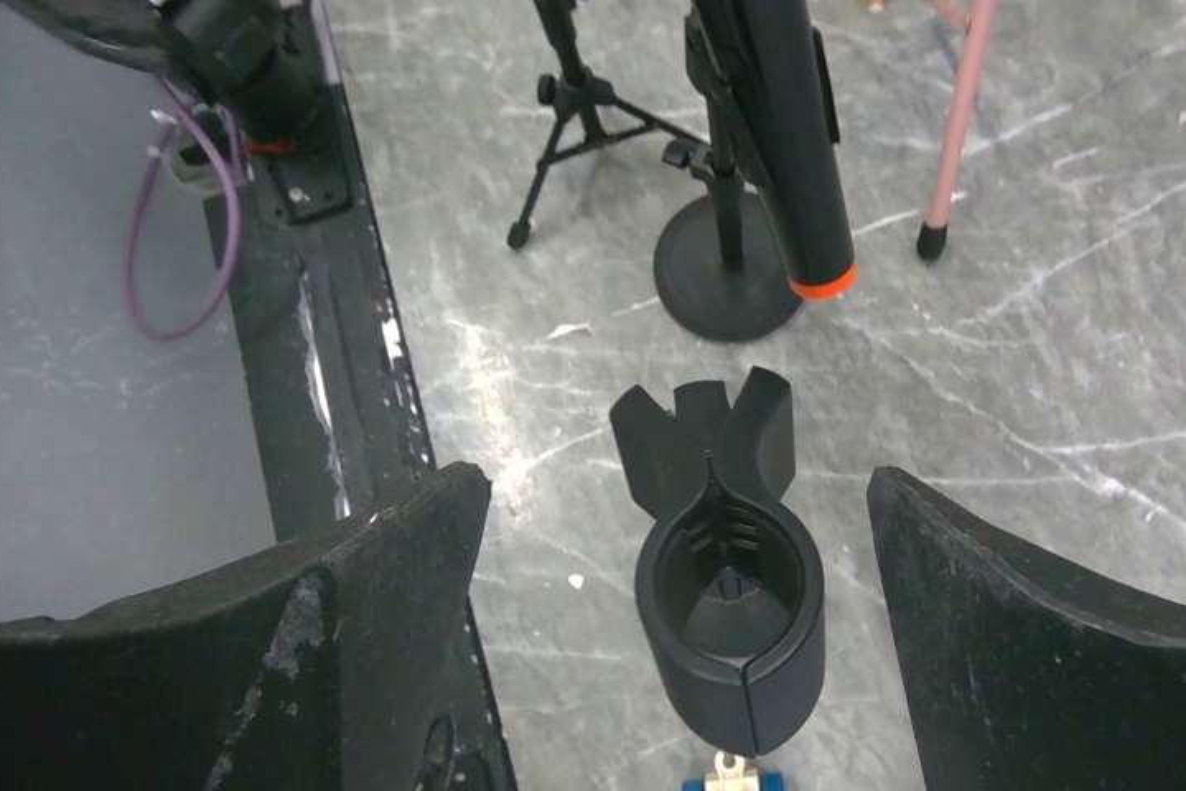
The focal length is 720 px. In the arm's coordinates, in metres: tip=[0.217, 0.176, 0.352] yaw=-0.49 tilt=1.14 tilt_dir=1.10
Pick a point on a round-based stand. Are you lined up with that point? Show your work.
Round-based stand: at (727, 284)
Going straight down, the gripper lands at: (684, 499)
Offset right in the image ≈ 0.005 m
Offset up in the image ≈ 0.185 m
Image right, in the arm's axes = (cos(yaw), sin(yaw)) = (cos(-0.49), sin(-0.49)) = (0.882, -0.471)
Image up, in the arm's axes = (-sin(yaw), cos(yaw)) = (0.471, 0.882)
Move = offset right × image right + offset up × image up = 0.005 × (0.882, -0.471) + 0.185 × (0.471, 0.882) = (0.092, 0.161) m
New position = tip + move = (0.217, 0.176) + (0.092, 0.161) = (0.309, 0.337) m
Distance to move = √(0.092² + 0.161²) = 0.185 m
Lined up (within 0.02 m)? 0.185 ≥ 0.02, so no
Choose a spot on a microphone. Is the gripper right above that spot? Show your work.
Microphone: at (793, 132)
Going straight down, the gripper lands at: (684, 499)
Offset right in the image ≈ 0.035 m
Offset up in the image ≈ 0.139 m
Image right, in the arm's axes = (cos(yaw), sin(yaw)) = (cos(-0.49), sin(-0.49)) = (0.882, -0.471)
Image up, in the arm's axes = (-sin(yaw), cos(yaw)) = (0.471, 0.882)
Move = offset right × image right + offset up × image up = 0.035 × (0.882, -0.471) + 0.139 × (0.471, 0.882) = (0.096, 0.106) m
New position = tip + move = (0.217, 0.176) + (0.096, 0.106) = (0.313, 0.282) m
Distance to move = √(0.096² + 0.106²) = 0.143 m
Lined up (within 0.02 m)? 0.143 ≥ 0.02, so no
